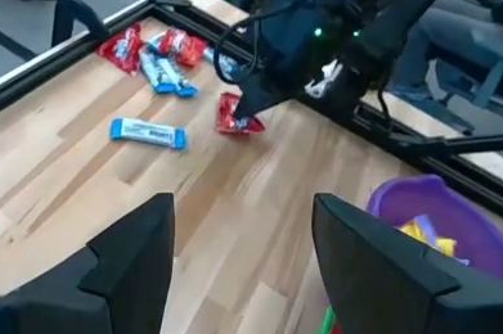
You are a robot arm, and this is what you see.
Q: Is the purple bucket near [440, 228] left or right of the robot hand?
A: right
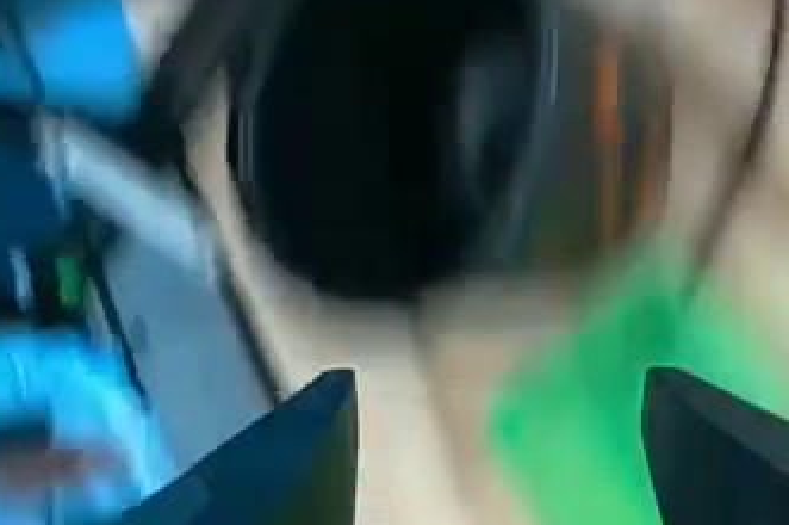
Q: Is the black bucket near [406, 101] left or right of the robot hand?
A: left
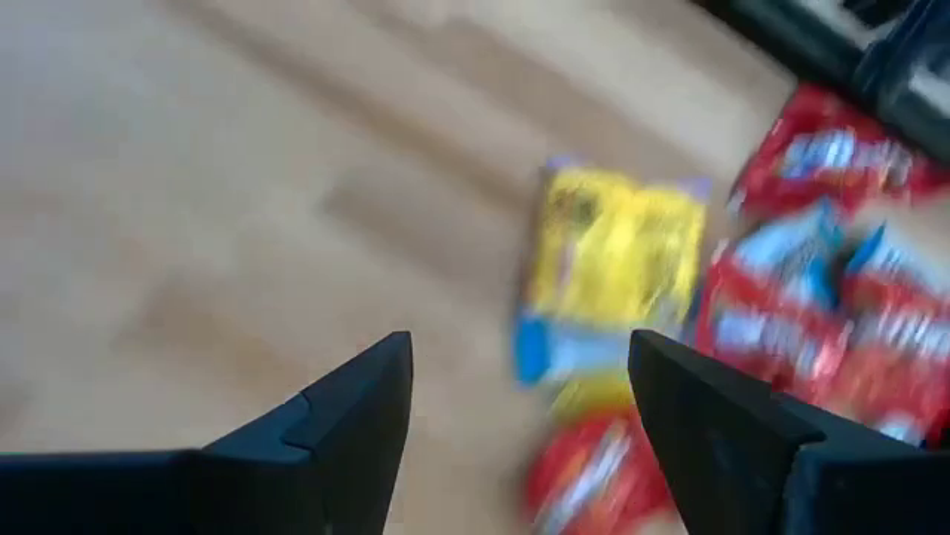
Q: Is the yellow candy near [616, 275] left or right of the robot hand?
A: right
